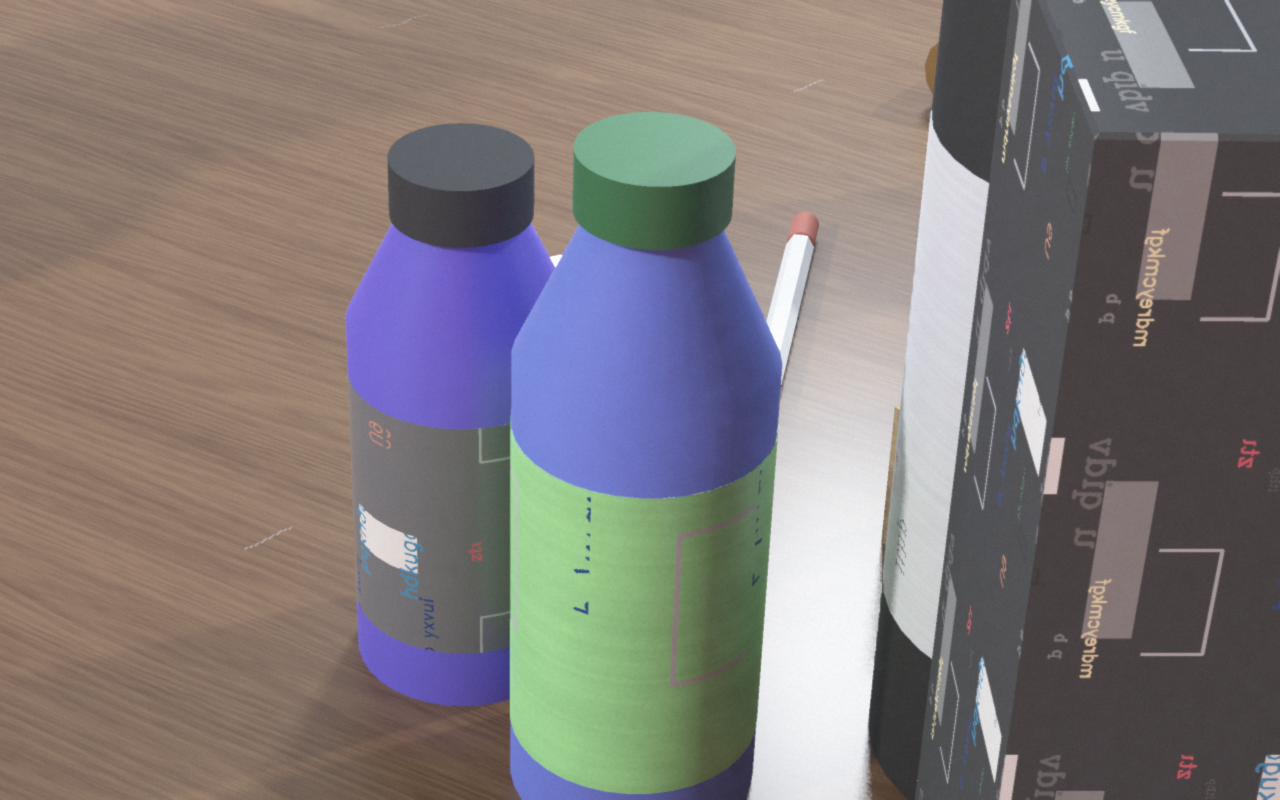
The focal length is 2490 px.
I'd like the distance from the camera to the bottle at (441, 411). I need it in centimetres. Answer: 51.2 centimeters
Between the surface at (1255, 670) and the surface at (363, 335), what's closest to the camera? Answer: The surface at (1255, 670)
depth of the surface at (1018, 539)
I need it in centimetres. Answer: 40.1 centimeters
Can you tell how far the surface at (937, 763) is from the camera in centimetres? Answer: 47.9 centimeters
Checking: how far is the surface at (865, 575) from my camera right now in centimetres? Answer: 60.0 centimeters
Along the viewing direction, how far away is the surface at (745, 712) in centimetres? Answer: 51.6 centimeters
